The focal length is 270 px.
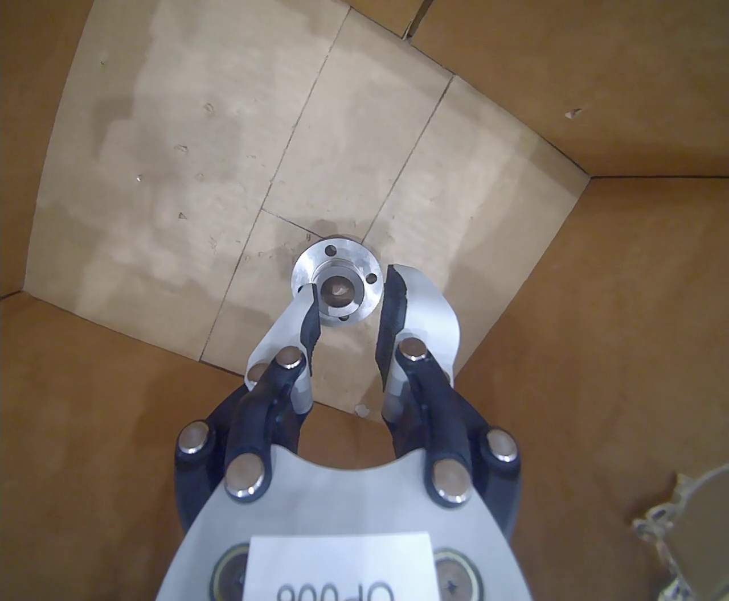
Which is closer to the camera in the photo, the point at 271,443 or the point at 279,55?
the point at 271,443

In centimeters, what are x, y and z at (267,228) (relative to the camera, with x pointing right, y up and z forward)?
(-4.8, 3.6, 15.7)

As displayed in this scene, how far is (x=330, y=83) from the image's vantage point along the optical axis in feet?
0.445

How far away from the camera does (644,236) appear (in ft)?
0.394

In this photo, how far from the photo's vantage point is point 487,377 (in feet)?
0.581

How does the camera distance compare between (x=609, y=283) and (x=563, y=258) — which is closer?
(x=609, y=283)

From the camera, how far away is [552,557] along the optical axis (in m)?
0.102

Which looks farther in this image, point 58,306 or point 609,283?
point 58,306

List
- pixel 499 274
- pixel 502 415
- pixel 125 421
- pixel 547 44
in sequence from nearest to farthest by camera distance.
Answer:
pixel 547 44
pixel 125 421
pixel 502 415
pixel 499 274

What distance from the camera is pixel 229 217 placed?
153 millimetres

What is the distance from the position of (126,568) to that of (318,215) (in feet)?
0.549

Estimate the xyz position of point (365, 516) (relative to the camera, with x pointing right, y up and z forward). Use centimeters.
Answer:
(0.3, -4.5, 5.3)

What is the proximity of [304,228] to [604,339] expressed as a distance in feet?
0.537

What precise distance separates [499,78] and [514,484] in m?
0.164

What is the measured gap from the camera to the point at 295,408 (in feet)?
0.279

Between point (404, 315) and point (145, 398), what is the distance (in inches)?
5.61

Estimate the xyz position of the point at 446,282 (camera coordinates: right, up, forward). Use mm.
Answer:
(61, 6, 176)

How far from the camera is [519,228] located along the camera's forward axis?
6.63 inches

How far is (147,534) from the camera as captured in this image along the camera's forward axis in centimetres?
9.5

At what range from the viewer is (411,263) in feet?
0.558

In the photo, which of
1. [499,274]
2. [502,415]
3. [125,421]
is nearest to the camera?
[125,421]

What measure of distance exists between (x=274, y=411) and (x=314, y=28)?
6.72 inches

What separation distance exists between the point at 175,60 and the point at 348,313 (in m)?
0.157
